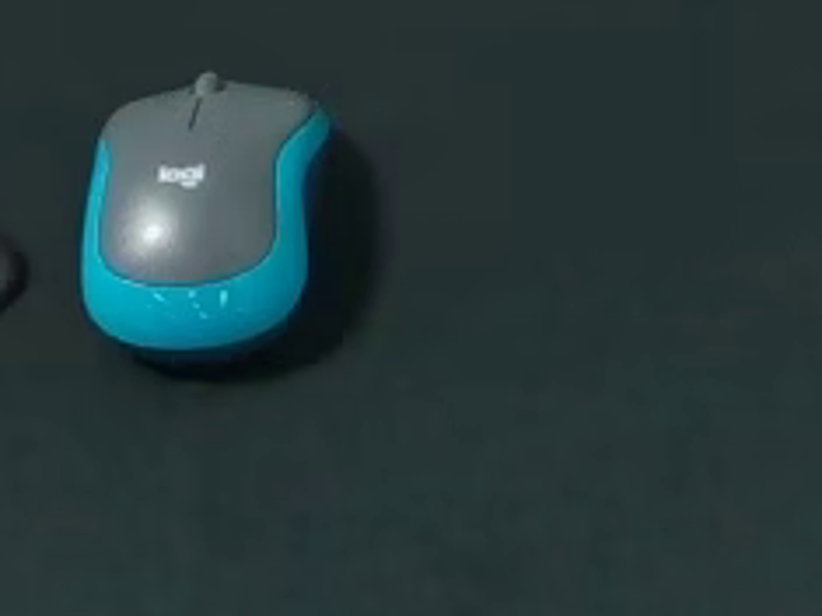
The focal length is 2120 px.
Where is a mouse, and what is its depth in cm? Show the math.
Pixel: (204, 173)
Edge pixels: (88, 201), (309, 233)
Span in pixels = √((309 − 88)² + (233 − 201)²) = 223 px
True span ≈ 5.5 cm
Distance = focal length × true span / span in pixels = 2120 × 5.5 / 223 = 52.3 cm
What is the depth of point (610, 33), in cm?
58.6
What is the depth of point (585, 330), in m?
0.51
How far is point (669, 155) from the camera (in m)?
0.55
